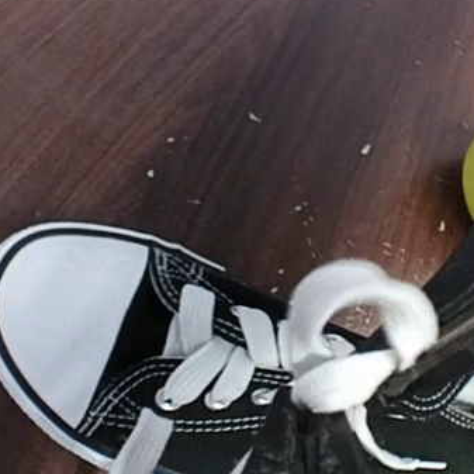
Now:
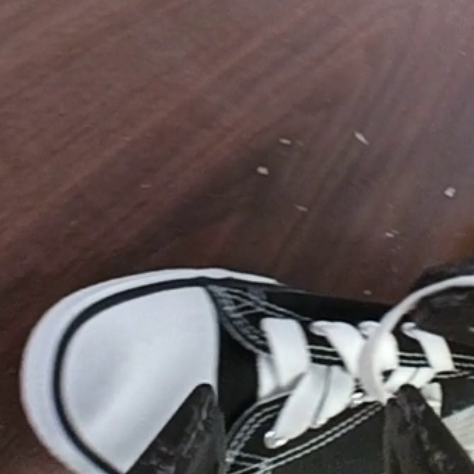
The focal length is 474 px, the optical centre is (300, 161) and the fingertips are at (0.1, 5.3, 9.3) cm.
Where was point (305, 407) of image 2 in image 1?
[200, 377]
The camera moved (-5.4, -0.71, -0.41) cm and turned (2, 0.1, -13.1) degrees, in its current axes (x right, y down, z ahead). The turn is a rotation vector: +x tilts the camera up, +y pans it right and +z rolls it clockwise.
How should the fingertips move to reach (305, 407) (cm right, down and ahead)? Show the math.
Same point in image 1: (200, 377)
Lens distortion: too large to triangulate
Depth ≈ 13.8 cm
Right of the camera ≈ 0.2 cm
Down from the camera ≈ 7.8 cm
Offset = (right, down, depth) - fingertips = (0.2, 7.8, 13.8) - (0.1, 5.3, 9.3) = (0.1, 2.5, 4.5) cm
Between the fingers? no
